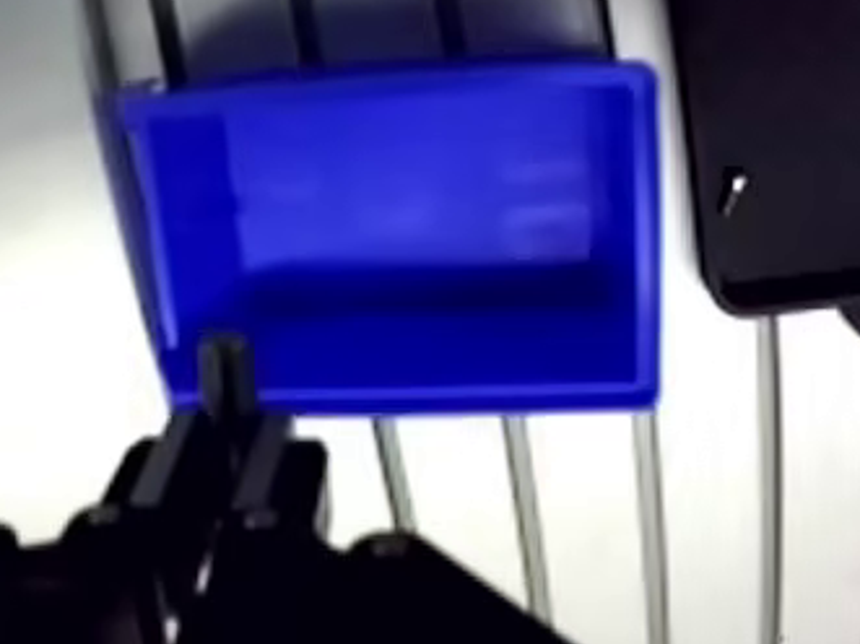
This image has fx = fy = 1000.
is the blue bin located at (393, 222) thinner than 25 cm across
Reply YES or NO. YES.
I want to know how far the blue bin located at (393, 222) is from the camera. 35.4 cm.
